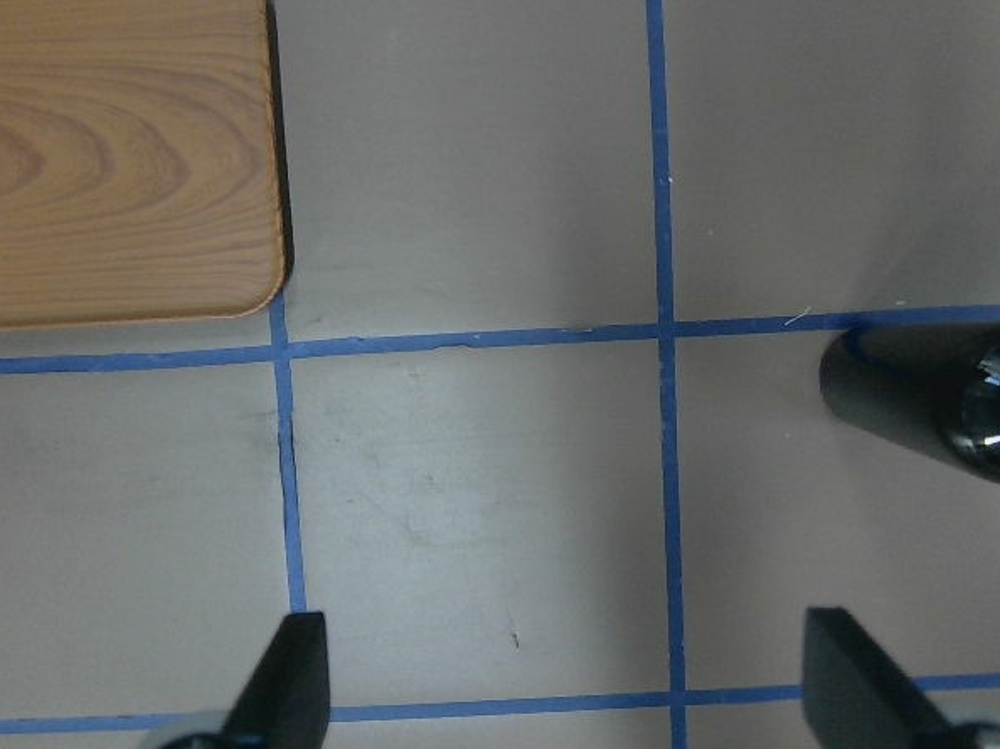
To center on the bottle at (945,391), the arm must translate right.
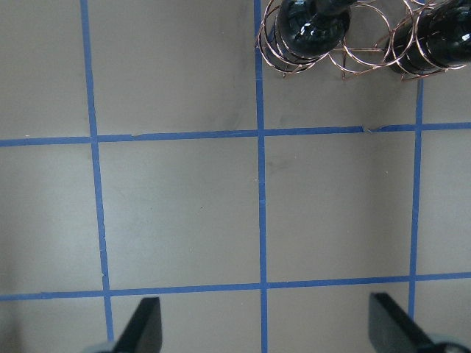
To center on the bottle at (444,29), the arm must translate right.
